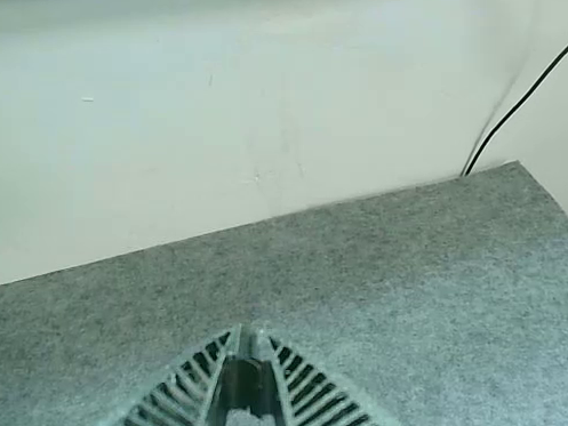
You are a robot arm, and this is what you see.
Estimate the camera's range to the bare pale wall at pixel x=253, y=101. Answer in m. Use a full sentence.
The bare pale wall at pixel x=253, y=101 lies at roughly 0.367 metres from the camera.
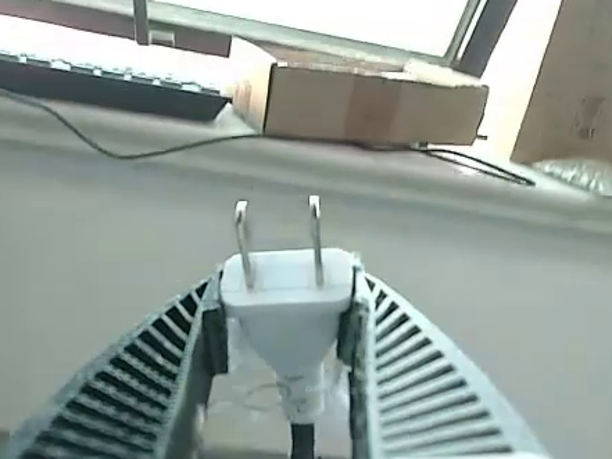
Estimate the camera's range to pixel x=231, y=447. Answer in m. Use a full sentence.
Pixel x=231, y=447 lies at roughly 0.540 metres from the camera.
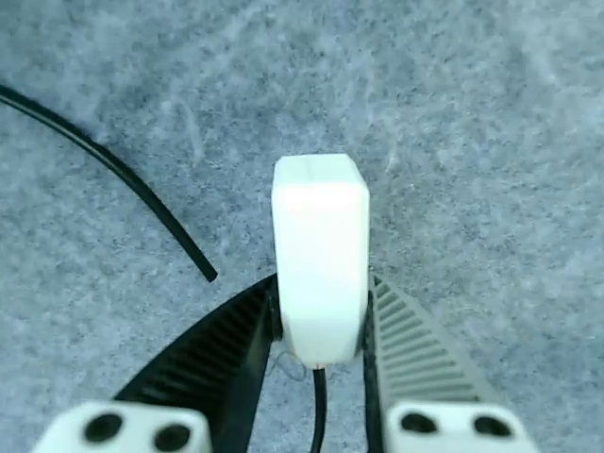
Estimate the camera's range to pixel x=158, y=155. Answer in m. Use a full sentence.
Pixel x=158, y=155 lies at roughly 0.132 metres from the camera.
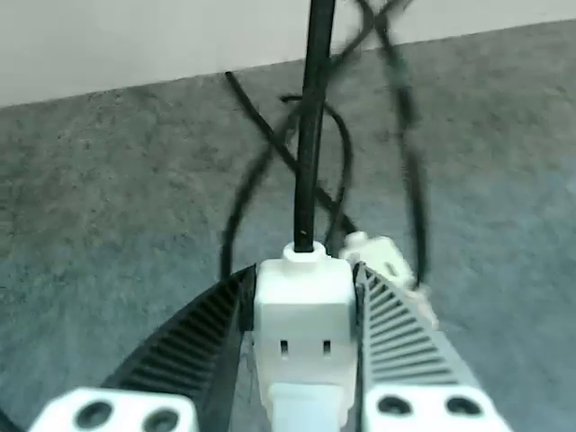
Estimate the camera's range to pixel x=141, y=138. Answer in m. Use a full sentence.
Pixel x=141, y=138 lies at roughly 0.250 metres from the camera.
